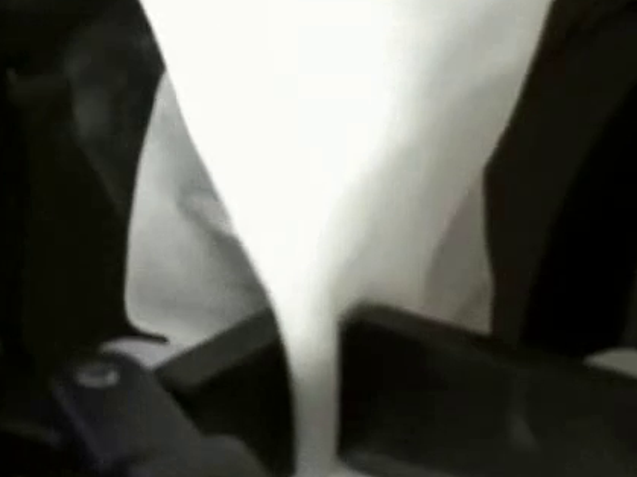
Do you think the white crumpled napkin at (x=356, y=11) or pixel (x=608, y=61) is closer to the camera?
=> the white crumpled napkin at (x=356, y=11)
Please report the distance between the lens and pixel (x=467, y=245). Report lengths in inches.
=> around 6.2 inches
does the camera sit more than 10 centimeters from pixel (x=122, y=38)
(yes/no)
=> yes
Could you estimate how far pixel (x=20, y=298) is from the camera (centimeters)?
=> around 15.4 centimeters
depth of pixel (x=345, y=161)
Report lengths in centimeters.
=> around 13.9 centimeters
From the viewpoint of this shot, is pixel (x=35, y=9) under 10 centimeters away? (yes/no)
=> no
